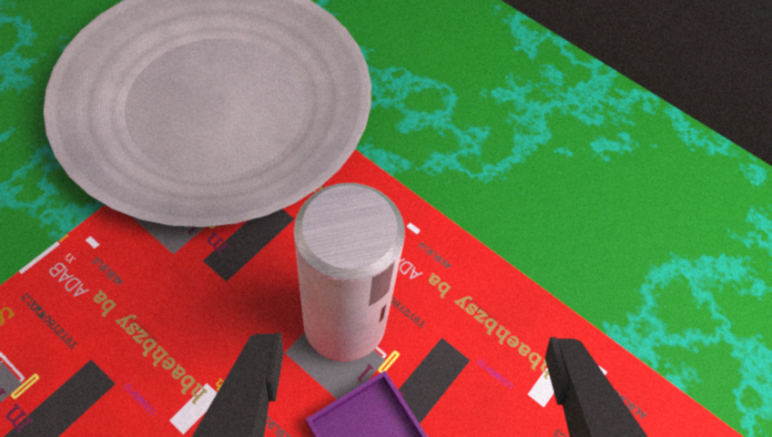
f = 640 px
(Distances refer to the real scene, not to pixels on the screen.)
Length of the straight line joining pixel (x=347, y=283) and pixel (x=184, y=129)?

247 mm

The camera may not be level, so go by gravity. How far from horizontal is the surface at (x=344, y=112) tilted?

23°

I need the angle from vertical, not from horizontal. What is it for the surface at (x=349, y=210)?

90°

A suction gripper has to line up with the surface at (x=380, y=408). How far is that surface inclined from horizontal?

0°

